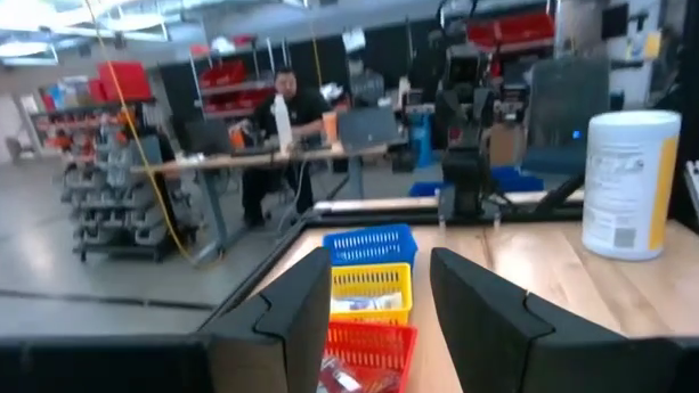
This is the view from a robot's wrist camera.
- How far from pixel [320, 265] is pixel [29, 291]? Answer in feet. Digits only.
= 11.8
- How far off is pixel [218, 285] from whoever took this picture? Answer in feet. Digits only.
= 7.9
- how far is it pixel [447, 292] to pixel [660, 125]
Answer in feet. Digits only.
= 1.9
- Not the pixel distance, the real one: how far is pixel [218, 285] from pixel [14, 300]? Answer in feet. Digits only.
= 5.0
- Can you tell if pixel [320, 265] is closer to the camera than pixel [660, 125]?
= yes
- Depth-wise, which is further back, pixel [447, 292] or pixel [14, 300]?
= pixel [14, 300]
